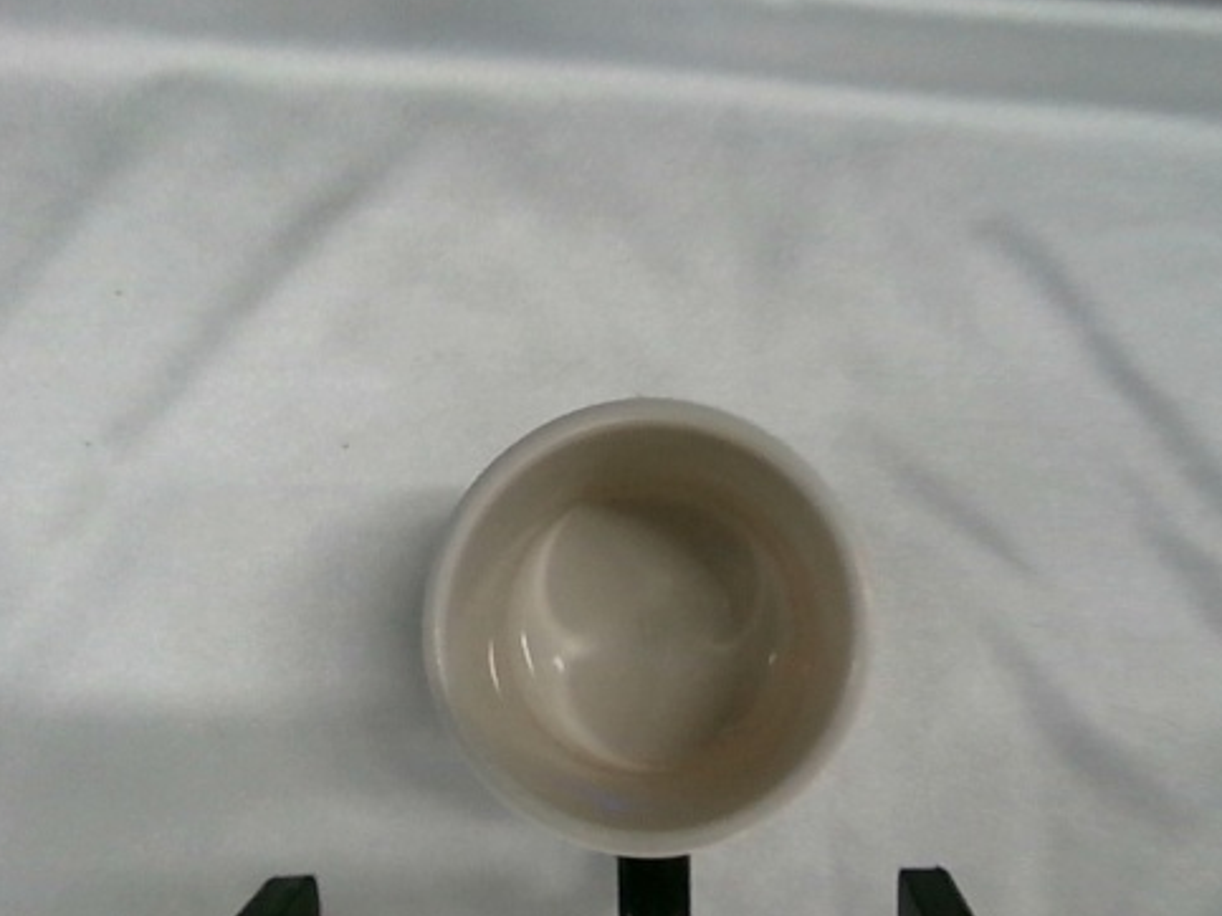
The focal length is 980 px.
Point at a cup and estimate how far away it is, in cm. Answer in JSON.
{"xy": [648, 628], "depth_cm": 27.6}
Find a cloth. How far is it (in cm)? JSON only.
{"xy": [259, 221], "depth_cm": 29.1}
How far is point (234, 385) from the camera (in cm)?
28.5
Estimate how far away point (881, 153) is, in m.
0.297
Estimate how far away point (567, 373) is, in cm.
28.6
